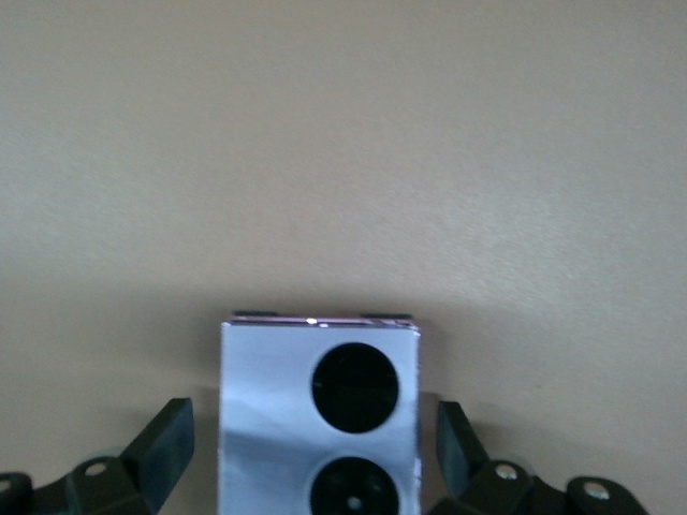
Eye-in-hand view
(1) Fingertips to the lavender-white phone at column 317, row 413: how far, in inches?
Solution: Around 0.8 inches, I'd say.
